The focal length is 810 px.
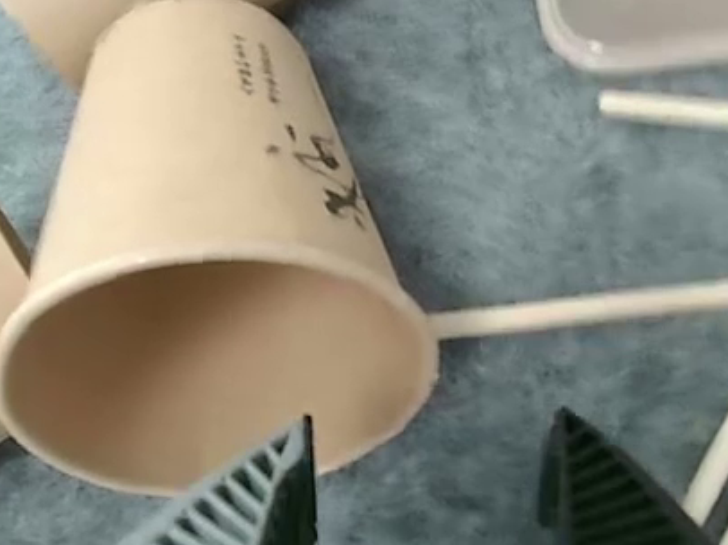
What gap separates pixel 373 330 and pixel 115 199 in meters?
0.066

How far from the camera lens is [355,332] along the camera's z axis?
0.177m

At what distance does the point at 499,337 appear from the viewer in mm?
178

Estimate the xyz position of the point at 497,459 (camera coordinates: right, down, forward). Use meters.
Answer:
(0.028, 0.039, 0.167)

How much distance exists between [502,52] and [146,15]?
0.088 m

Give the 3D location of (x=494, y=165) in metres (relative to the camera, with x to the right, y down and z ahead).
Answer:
(0.032, -0.026, 0.200)

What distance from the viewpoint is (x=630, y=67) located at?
20.1 centimetres

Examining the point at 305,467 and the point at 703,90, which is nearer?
the point at 305,467

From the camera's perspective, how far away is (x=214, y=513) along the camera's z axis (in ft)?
0.340

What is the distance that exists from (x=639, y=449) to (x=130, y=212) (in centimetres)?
11.0

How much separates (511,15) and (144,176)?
12.5 centimetres

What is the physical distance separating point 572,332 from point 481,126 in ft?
0.200

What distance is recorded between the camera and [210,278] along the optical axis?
190mm

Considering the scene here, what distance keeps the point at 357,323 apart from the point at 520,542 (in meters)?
0.057

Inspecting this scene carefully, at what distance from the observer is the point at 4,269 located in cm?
16.4

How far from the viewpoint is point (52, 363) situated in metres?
0.150

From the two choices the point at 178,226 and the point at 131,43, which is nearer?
the point at 178,226

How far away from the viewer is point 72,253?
11.9 centimetres

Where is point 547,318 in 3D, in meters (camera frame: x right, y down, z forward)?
(0.040, 0.010, 0.176)

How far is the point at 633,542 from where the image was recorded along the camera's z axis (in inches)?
3.77
